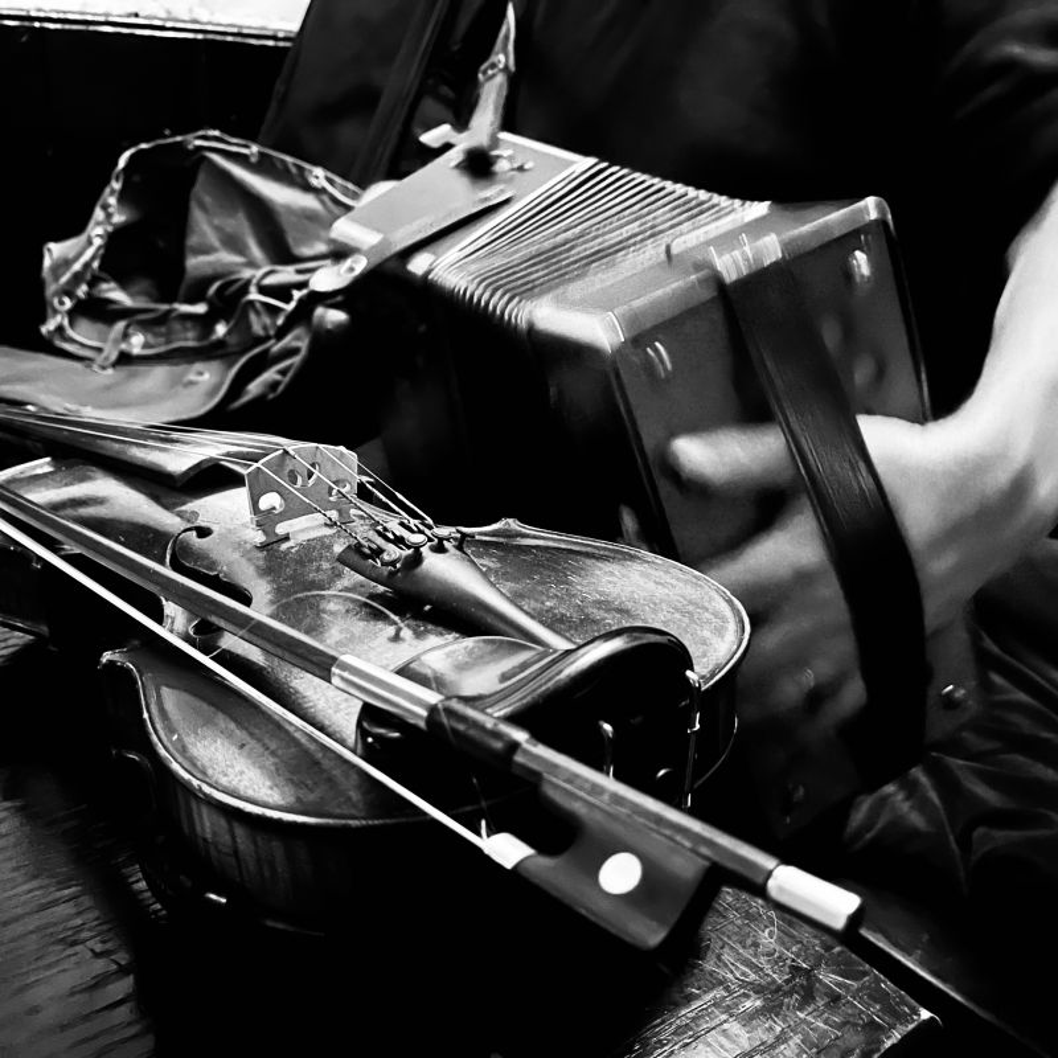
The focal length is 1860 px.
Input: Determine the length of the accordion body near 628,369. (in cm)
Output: I'd guess 26.5 cm.
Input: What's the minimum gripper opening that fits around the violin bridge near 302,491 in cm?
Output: I'd say 3.9 cm.
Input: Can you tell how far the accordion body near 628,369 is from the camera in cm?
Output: Approximately 62.5 cm.
